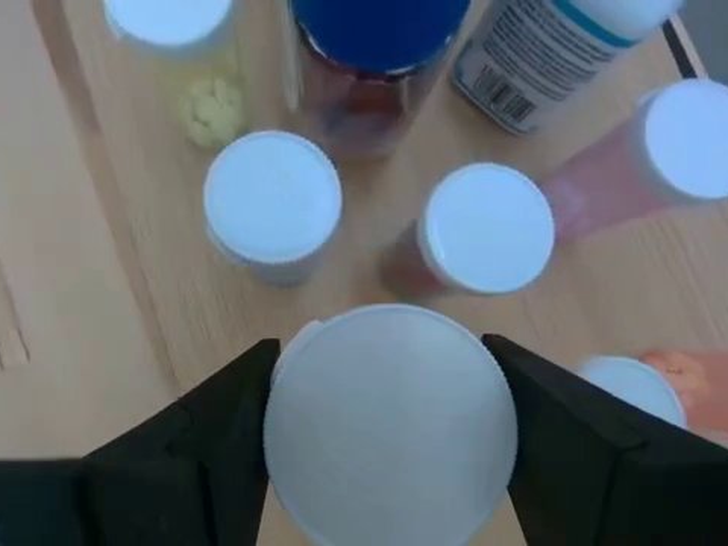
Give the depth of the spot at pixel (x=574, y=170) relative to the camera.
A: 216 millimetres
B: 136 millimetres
B: 136 millimetres
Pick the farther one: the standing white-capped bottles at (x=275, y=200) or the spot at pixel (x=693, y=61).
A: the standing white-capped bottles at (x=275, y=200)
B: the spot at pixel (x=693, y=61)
B: the spot at pixel (x=693, y=61)
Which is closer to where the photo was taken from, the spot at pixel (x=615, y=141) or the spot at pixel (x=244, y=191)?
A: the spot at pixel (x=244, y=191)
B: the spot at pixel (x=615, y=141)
A: the spot at pixel (x=244, y=191)
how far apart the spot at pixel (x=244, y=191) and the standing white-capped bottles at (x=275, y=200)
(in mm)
6 millimetres.
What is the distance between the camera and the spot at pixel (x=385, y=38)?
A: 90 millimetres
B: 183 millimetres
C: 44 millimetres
A: 90 millimetres
